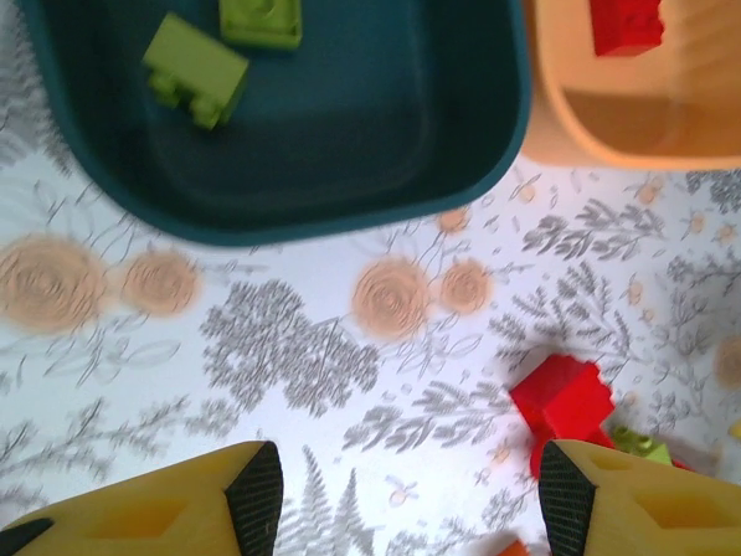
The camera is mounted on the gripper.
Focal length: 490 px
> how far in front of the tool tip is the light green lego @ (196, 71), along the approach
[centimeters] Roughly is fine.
That'd be 12 centimeters.
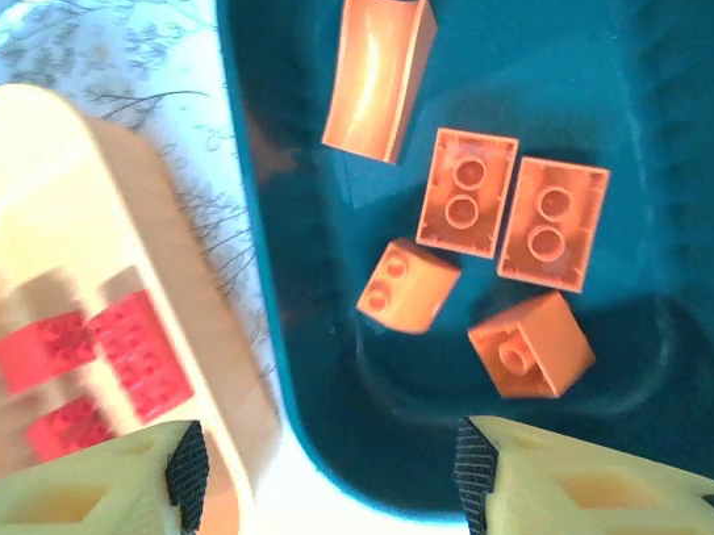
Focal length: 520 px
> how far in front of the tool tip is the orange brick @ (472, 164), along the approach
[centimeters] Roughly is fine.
That'd be 13 centimeters.
